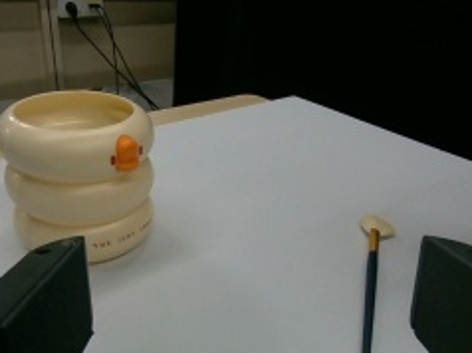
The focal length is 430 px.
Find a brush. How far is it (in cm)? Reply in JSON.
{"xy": [371, 284], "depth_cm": 30.3}
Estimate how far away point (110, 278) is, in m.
0.296
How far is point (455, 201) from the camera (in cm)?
43.2
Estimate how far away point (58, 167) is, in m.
0.256
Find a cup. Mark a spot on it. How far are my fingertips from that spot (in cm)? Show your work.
Where the fingertips would meet: at (257, 254), depth: about 11.2 cm
Cup: at (76, 171), depth: about 25.7 cm
Forward = object depth - fingertip depth = 25.7 - 11.2 = 14.5 cm
Right of the fingertips: about -9.4 cm
Down from the fingertips: about -4.1 cm
Distance = sqrt(forward^2 + right^2 + down^2) = sqrt(14.5^2 + (-9.4)^2 + (-4.1)^2) = 17.8 cm
